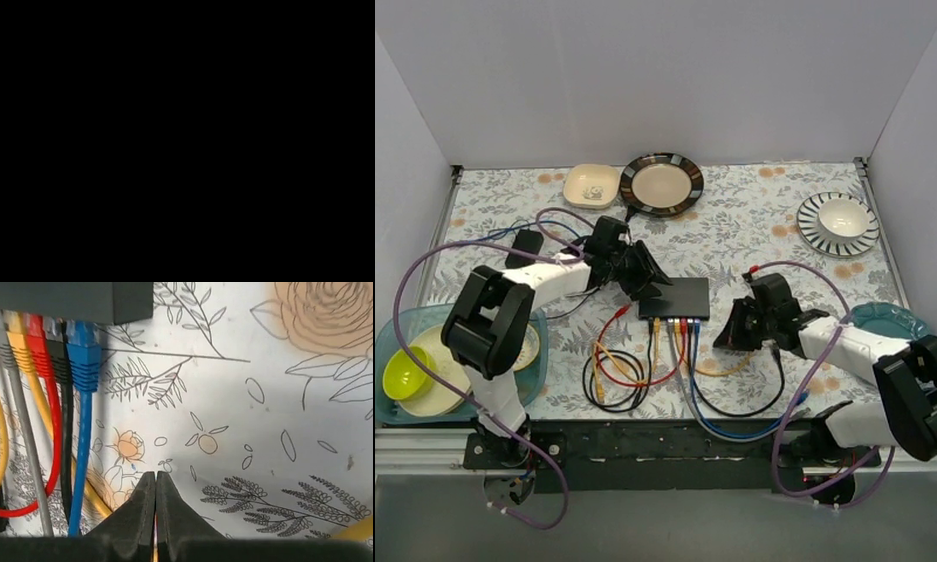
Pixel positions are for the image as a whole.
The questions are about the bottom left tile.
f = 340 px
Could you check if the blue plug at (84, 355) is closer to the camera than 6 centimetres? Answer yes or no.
No
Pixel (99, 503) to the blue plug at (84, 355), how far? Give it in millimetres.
~98 millimetres
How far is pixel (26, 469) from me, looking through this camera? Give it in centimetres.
~23.8 centimetres
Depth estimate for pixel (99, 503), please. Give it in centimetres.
~20.1 centimetres
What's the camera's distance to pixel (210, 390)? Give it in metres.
~0.139 metres
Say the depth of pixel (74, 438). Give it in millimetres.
~194 millimetres
